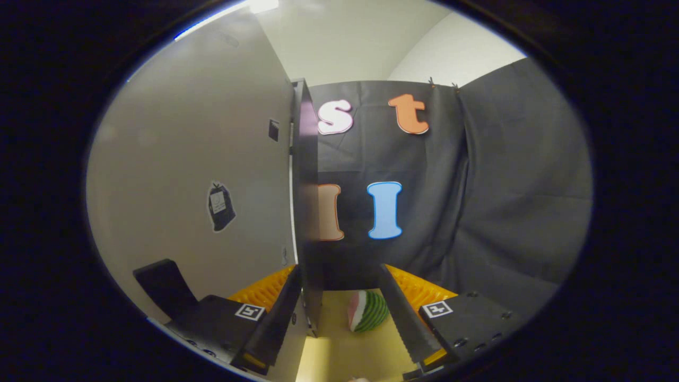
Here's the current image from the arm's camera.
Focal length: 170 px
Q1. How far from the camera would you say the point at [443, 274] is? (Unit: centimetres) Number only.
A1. 77.4

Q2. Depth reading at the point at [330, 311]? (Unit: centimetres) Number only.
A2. 63.7

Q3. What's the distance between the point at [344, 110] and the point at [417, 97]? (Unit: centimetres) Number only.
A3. 41.9

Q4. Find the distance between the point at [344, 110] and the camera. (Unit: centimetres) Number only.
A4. 80.9

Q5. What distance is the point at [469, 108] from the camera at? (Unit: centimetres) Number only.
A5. 62.2

